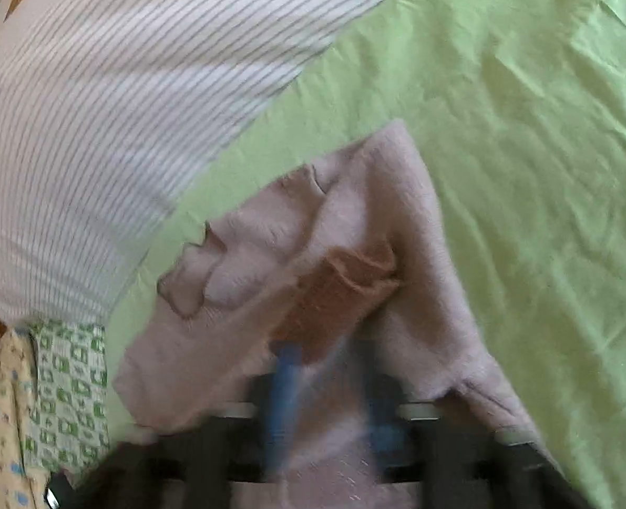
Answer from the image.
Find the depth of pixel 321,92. approximately 262mm
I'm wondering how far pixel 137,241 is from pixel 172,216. approximately 71mm
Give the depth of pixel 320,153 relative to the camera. approximately 262mm
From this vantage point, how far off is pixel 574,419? approximately 92mm
